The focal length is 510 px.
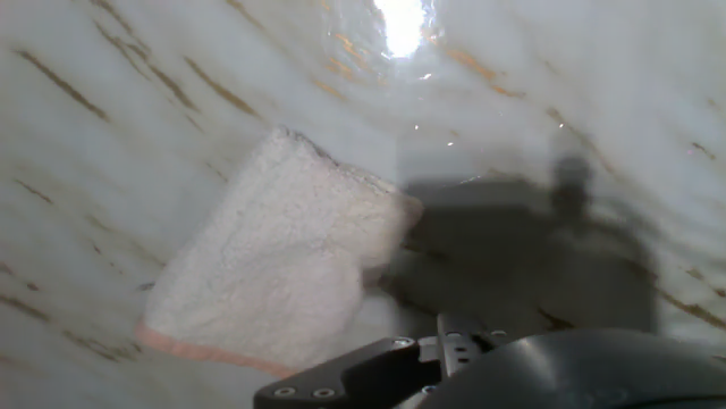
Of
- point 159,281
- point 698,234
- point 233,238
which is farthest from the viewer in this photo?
point 698,234

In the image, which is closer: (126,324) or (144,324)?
(144,324)

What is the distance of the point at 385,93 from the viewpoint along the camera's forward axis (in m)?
0.405

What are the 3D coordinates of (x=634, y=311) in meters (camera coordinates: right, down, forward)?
(0.220, 0.087, 0.429)

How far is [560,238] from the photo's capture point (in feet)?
1.378

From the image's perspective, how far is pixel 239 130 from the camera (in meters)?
0.419

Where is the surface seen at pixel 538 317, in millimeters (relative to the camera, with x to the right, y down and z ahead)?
(142, 94, 436)

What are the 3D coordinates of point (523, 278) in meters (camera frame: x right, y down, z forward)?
(0.128, 0.060, 0.430)

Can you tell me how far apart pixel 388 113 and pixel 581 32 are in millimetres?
156

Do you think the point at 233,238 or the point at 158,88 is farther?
the point at 158,88

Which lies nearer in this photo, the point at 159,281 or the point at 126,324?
the point at 159,281

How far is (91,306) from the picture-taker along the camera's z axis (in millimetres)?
465

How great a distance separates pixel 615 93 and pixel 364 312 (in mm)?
267

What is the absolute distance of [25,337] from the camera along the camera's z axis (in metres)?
0.479

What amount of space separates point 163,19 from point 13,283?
278mm

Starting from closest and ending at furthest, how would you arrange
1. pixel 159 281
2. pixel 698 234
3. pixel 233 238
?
pixel 233 238
pixel 159 281
pixel 698 234

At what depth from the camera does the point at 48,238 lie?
1.487 feet

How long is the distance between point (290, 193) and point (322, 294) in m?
0.093

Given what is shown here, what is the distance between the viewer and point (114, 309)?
0.464 m

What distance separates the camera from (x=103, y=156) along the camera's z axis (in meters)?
0.432

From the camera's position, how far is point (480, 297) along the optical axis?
43.6 cm

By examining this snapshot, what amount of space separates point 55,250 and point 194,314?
17.4cm

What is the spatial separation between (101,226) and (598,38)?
1.420ft
